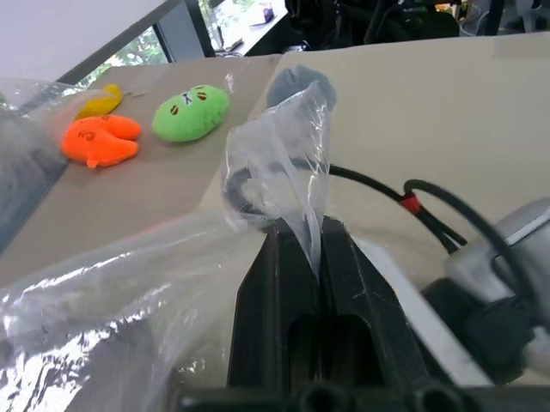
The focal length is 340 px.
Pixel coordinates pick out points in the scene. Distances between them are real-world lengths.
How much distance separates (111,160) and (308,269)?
0.41m

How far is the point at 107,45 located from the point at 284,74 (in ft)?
2.34

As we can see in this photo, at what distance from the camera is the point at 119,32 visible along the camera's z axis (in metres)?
0.87

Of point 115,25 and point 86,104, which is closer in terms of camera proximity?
point 86,104

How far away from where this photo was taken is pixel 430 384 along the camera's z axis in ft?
0.18

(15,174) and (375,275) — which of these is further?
(15,174)

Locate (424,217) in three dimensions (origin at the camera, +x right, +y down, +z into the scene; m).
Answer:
(0.090, 0.006, 0.203)

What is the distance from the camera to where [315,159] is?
0.346ft

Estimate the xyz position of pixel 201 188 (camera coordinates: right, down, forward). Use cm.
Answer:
(-7.4, -1.9, 34.6)

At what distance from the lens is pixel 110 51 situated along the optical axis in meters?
0.87

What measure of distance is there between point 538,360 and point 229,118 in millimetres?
373

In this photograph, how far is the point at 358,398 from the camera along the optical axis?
53 mm

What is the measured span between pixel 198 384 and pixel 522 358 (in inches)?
5.51

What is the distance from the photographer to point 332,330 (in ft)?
0.21

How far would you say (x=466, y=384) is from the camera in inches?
4.10

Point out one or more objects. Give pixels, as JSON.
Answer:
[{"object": "thin clear crinkly plastic bag", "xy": [130, 284]}]

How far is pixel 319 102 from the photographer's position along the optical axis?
12.0 cm

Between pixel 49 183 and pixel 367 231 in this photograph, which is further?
pixel 49 183
